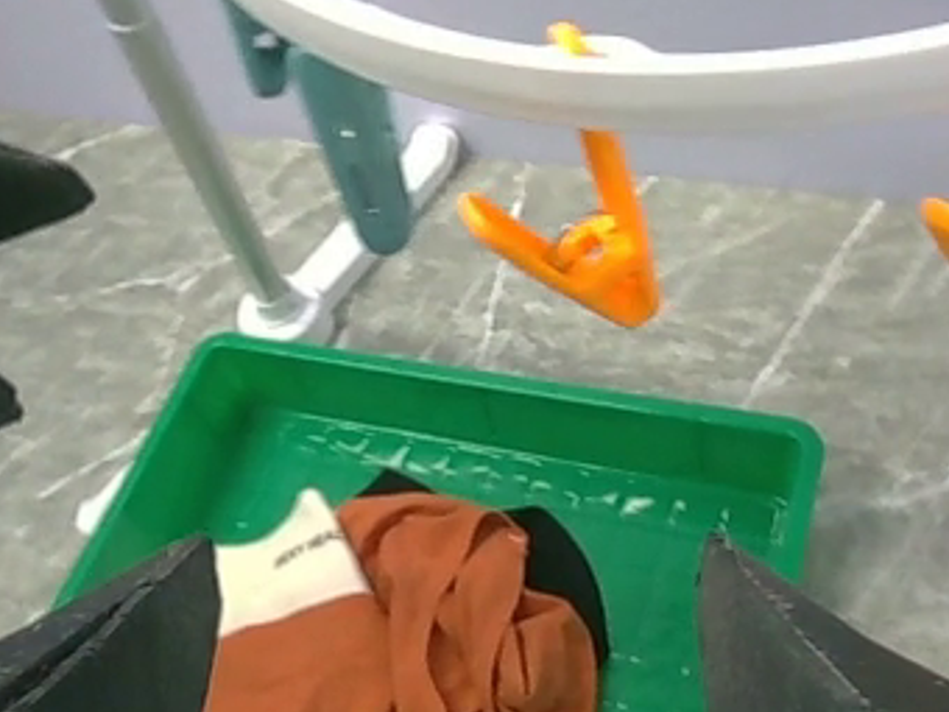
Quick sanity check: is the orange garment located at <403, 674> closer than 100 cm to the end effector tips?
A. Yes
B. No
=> A.
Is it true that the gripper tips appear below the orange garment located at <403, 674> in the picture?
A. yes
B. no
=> B.
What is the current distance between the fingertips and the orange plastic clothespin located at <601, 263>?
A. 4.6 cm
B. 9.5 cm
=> B.
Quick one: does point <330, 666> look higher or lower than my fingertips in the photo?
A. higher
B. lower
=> B.
